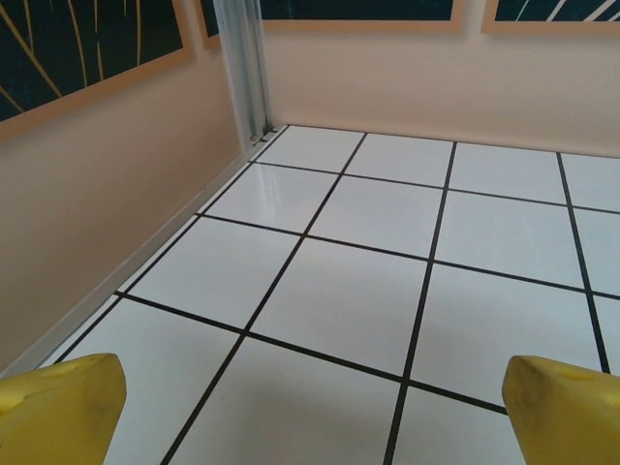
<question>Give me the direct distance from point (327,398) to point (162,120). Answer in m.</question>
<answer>roughly 0.310 meters</answer>
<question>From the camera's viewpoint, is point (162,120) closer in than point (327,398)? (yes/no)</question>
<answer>No</answer>
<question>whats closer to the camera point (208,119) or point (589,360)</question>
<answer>Going with point (589,360).</answer>
